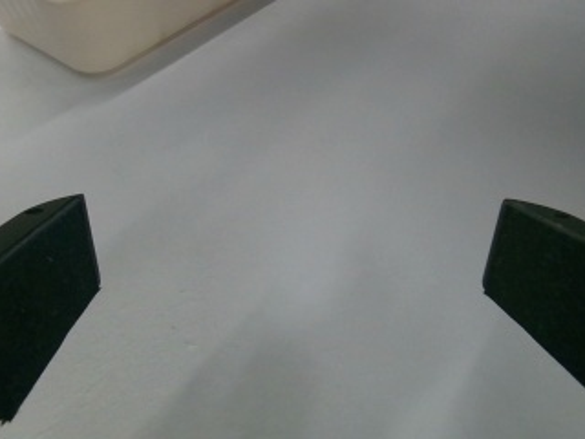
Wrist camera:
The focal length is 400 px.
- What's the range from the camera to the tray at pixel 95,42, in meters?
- 0.22 m
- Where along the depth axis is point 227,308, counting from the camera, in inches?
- 6 in
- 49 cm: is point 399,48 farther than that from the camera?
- No
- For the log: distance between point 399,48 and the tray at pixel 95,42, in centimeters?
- 19 cm
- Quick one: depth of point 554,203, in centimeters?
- 19 cm
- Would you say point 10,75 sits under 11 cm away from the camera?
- No
